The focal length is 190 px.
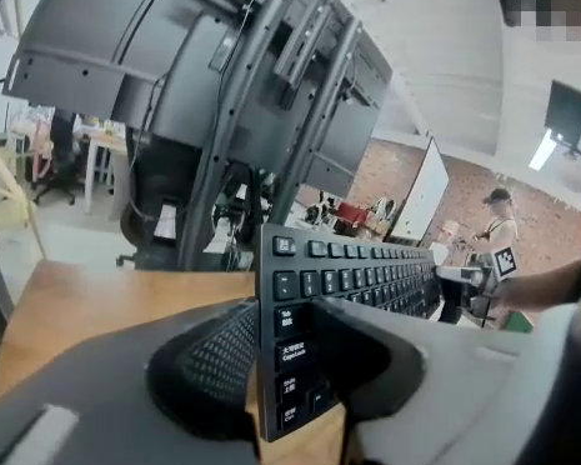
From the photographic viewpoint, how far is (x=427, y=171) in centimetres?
138.3

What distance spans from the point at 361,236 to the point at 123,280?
392.1 cm

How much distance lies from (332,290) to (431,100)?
12.090 ft

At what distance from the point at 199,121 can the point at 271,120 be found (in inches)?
7.29

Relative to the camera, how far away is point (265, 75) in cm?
37.0

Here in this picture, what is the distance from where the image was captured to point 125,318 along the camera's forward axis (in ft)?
0.80

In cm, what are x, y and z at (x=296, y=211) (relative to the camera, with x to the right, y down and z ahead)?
(14.1, -46.6, 424.2)

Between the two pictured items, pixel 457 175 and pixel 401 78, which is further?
pixel 457 175

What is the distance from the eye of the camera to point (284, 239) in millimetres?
108

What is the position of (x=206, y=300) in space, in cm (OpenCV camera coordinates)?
(-17.2, 14.4, 36.7)

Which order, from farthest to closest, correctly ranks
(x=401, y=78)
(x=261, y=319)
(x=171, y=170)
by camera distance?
(x=401, y=78)
(x=171, y=170)
(x=261, y=319)

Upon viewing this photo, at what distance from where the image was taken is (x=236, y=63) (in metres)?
0.26

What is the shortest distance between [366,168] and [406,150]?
1.00 metres

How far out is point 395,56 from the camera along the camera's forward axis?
64.78 inches

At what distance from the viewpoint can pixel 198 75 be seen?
0.30 metres

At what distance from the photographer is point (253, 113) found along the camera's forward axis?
405 mm

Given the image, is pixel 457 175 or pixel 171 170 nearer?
pixel 171 170

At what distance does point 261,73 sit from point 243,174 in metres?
1.73

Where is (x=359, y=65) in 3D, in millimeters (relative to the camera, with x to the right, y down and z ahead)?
(218, -513, 435)

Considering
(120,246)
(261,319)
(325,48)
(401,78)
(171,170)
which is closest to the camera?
(261,319)

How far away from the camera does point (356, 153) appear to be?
28.81 inches

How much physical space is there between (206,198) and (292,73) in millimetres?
349

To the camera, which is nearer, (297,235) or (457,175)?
(297,235)
